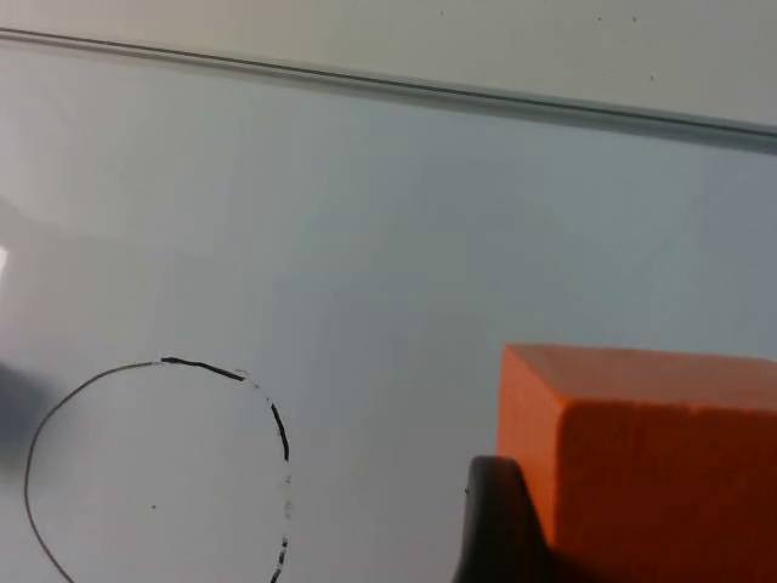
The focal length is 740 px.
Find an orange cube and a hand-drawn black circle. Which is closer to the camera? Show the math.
Orange cube: pixel (656, 462), depth ≈ 9.2 cm
Hand-drawn black circle: pixel (159, 467), depth ≈ 37.6 cm
Compare the depths: 9.2 < 37.6
Answer: orange cube
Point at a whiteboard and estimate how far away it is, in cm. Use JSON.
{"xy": [401, 232], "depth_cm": 40.3}
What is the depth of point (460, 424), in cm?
37.1
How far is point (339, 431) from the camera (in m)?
0.38
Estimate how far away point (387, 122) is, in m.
0.42
